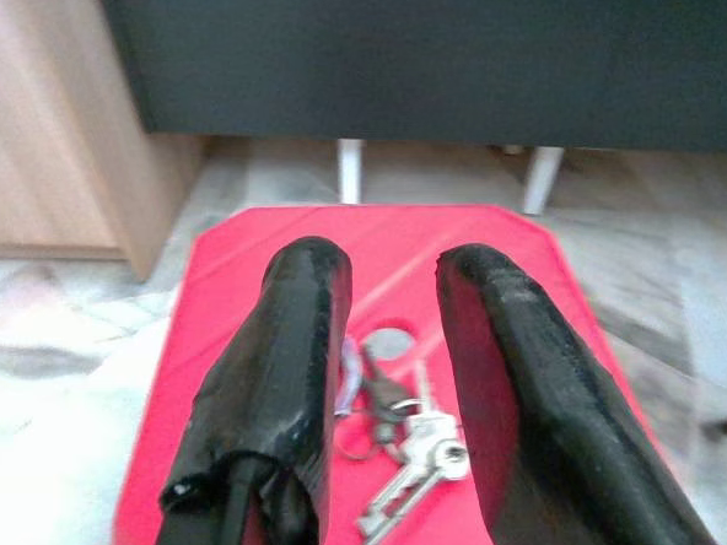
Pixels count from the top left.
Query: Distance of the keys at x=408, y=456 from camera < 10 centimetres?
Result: No.
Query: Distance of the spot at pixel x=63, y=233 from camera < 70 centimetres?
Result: No.
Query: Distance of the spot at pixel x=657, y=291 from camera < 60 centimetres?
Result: No.
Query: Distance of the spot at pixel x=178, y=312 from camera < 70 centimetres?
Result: Yes.
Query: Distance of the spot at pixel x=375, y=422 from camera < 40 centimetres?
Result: Yes.
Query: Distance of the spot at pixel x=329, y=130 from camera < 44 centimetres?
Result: No.
